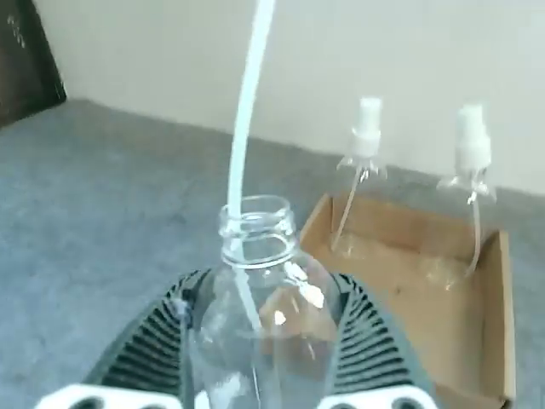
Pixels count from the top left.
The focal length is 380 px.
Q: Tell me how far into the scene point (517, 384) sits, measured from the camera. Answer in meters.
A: 0.246
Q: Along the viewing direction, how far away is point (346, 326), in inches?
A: 3.9
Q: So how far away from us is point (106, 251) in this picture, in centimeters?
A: 36.5
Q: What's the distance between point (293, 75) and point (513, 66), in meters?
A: 0.237
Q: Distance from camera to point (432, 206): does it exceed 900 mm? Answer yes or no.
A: No.
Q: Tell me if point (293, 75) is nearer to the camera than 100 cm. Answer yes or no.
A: Yes.
